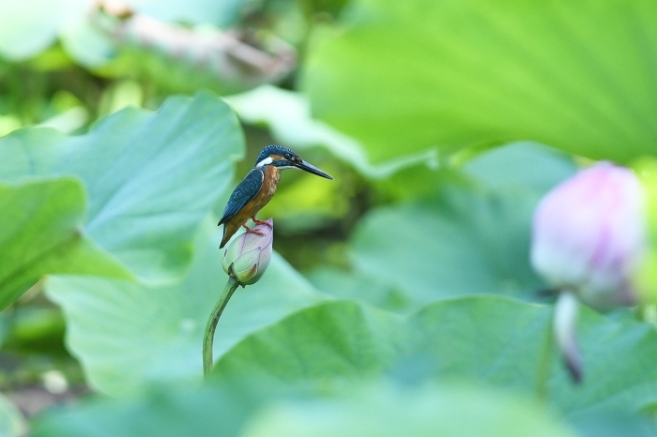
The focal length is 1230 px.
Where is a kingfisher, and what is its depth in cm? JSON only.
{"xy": [260, 188], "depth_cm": 113.9}
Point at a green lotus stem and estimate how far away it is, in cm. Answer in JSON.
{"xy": [213, 324], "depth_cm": 110.3}
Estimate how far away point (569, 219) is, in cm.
98.5
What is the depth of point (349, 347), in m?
1.305
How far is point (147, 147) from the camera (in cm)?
152.4
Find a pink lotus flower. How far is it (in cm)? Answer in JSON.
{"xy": [589, 247], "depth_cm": 96.7}
